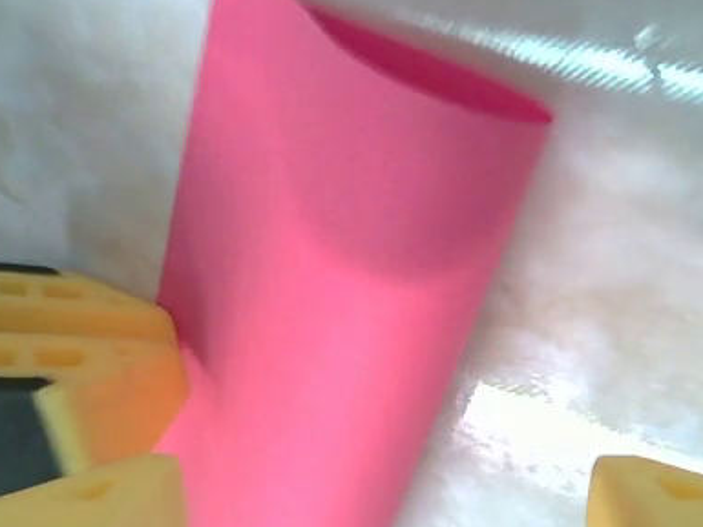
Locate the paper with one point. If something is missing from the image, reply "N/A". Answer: (347, 283)
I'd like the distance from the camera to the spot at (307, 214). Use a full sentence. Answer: The range from the camera to the spot at (307, 214) is 147 millimetres.
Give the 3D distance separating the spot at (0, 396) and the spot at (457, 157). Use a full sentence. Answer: The straight-line distance between the spot at (0, 396) and the spot at (457, 157) is 93 millimetres.
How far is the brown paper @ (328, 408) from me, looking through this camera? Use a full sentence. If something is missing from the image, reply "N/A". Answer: N/A
